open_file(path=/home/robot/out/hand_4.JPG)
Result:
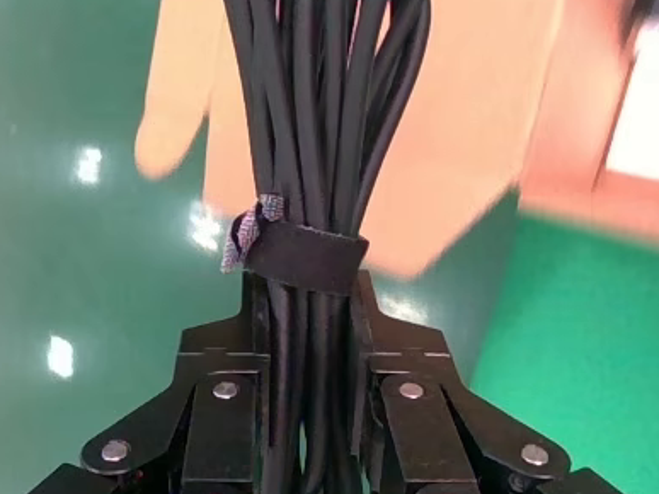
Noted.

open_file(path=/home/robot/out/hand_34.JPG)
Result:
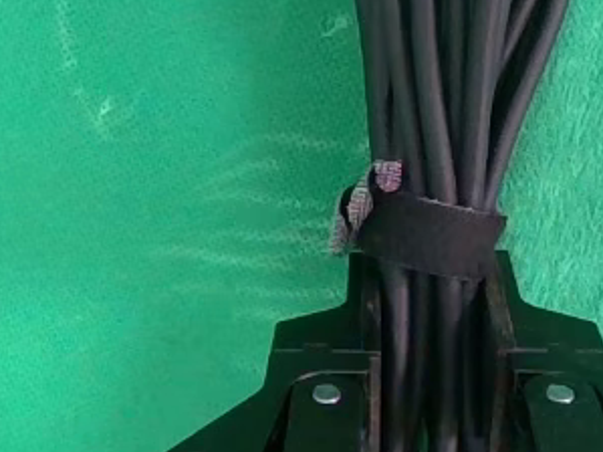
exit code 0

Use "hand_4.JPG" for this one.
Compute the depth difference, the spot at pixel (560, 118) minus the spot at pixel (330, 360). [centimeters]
~13.8 centimetres
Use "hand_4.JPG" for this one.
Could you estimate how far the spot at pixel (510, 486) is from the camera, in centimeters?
~10.8 centimetres
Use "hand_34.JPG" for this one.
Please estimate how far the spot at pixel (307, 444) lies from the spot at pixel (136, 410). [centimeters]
~7.7 centimetres
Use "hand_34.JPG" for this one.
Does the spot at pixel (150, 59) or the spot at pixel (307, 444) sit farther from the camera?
The spot at pixel (150, 59)
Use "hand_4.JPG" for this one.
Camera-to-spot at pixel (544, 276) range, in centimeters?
~31.2 centimetres
